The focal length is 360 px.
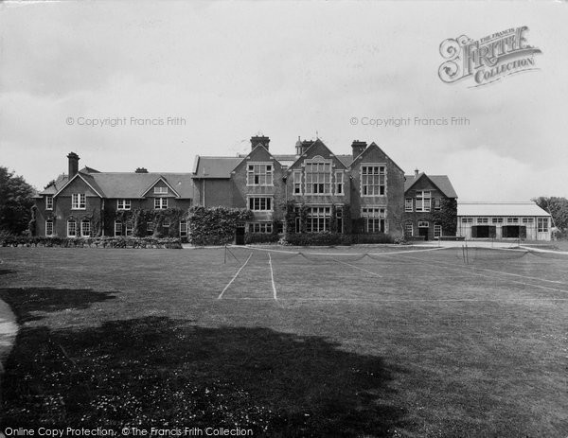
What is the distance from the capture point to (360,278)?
16.4 metres

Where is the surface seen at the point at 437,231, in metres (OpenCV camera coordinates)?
(23.13, 1.85, 54.19)

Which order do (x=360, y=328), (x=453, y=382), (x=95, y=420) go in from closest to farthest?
1. (x=95, y=420)
2. (x=453, y=382)
3. (x=360, y=328)

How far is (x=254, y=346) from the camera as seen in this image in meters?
7.01

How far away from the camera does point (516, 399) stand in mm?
5207

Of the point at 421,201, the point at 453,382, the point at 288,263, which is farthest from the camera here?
the point at 421,201

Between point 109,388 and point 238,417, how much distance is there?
2.05 meters

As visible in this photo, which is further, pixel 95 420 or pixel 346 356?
pixel 346 356

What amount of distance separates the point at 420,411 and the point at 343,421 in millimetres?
1109

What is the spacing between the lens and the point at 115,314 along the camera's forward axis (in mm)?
9195

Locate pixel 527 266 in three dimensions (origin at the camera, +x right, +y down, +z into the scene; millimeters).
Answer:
(14934, 2900, 22078)

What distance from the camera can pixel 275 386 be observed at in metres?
5.42

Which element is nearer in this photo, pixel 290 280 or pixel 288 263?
pixel 290 280

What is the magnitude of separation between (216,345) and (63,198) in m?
51.0

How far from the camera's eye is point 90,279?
14.9 metres

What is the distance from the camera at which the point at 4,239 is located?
36281 millimetres

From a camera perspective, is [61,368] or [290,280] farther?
[290,280]

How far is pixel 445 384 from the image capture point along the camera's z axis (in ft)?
18.5

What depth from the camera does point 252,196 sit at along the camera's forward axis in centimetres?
4400

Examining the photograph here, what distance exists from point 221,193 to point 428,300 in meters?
36.4

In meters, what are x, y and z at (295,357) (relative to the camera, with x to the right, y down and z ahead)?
(0.21, 2.50, 6.52)

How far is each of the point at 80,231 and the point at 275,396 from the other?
51.3 m

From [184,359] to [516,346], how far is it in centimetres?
651
